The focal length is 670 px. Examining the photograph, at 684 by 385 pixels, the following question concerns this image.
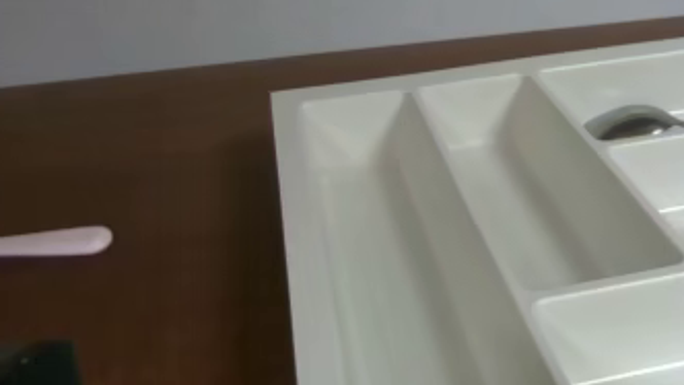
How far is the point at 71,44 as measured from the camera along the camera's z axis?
592mm

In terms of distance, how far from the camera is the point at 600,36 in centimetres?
59.5

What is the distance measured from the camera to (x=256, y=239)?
40.1cm

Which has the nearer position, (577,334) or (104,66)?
(577,334)

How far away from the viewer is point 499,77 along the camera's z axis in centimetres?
43.4

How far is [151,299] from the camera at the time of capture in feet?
1.213

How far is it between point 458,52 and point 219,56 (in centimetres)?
21.6

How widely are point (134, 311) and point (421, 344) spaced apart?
0.491ft

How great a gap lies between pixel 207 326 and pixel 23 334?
9.3 cm

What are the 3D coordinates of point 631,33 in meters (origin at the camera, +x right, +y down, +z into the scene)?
(0.271, -0.148, 0.593)

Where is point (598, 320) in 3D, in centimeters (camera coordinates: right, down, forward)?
(10.7, 5.3, 27.4)

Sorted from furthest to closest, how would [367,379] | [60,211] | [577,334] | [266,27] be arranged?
[266,27]
[60,211]
[367,379]
[577,334]

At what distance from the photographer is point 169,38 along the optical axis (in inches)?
23.49

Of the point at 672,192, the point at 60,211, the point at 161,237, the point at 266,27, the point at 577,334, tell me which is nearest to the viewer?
the point at 577,334

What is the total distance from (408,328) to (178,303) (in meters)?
0.122

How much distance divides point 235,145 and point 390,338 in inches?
8.70

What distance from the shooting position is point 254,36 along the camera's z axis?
601mm

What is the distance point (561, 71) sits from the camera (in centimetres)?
43.8

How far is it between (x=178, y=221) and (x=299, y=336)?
18.3cm

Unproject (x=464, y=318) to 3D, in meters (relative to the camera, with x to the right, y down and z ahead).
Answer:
(0.060, 0.060, 0.325)

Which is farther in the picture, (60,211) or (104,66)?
(104,66)

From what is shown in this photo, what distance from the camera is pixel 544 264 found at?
1.164ft

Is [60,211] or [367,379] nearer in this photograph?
[367,379]
